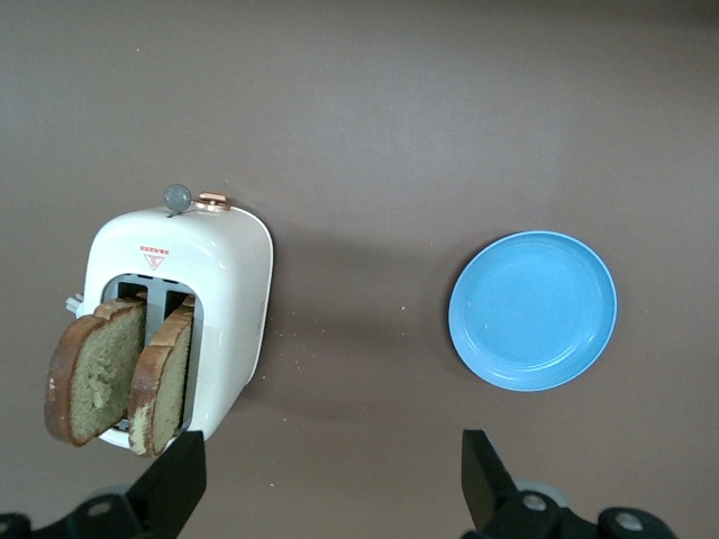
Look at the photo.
Q: How far must the arm move sideways so the gripper is aligned with the blue plate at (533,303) (centimetres)? Roughly is fine.
A: 22 cm right
Q: how far forward along the tool axis is the toaster relative to the finger tips
Report lengths in centimetres. Roughly is fine.
A: approx. 20 cm
Q: Robot, how far are your fingertips from the slice at (98,348) (centimetres)? Roughly is fine.
A: approx. 25 cm
Q: I want to know how far the blue plate is from the camera. Report lengths in centimetres. Roughly is fine.
A: approx. 53 cm
Q: Measure how far the toaster sits above or below the gripper's centerline in the wrist view. Report lengths in centimetres. Roughly is fine.
A: 6 cm up
